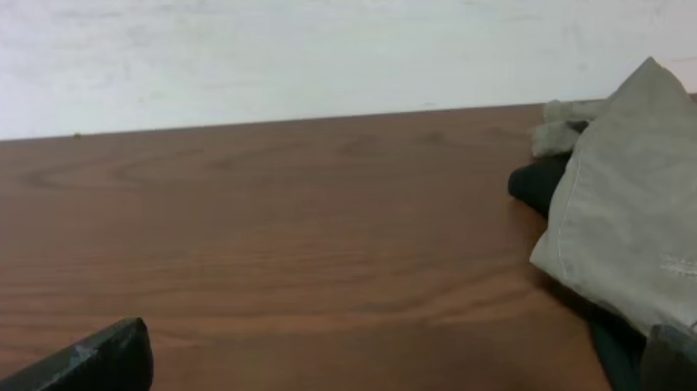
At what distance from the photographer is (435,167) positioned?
0.487 metres

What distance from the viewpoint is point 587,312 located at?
311mm

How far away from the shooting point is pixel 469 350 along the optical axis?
11.74 inches

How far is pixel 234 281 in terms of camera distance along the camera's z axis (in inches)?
14.77

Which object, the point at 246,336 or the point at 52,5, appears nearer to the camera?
the point at 246,336

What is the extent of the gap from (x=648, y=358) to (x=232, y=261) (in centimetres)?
33.8

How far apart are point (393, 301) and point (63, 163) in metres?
0.421

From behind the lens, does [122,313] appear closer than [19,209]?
Yes

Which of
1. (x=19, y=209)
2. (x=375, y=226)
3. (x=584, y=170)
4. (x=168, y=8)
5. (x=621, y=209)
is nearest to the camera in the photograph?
(x=621, y=209)

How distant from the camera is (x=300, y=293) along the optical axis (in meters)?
0.356

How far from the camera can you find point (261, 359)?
31.0cm

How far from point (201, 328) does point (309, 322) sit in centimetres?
7.0

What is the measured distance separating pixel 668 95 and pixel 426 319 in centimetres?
27.9

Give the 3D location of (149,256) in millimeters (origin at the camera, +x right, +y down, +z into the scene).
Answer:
(-155, 48, 409)

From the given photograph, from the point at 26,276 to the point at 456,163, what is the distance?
37.6 cm

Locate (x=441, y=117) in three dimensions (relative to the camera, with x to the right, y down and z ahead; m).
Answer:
(0.113, -0.094, 0.591)

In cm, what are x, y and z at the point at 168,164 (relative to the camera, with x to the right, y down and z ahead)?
(-18.8, -3.3, 54.3)

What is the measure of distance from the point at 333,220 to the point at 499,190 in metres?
0.152

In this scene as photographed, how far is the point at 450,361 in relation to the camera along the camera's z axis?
293mm

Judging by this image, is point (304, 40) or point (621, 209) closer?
point (621, 209)

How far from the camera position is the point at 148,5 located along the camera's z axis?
21.69 inches

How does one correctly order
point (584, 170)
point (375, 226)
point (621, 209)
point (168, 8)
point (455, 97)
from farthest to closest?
1. point (455, 97)
2. point (168, 8)
3. point (375, 226)
4. point (584, 170)
5. point (621, 209)

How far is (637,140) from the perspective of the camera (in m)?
0.334
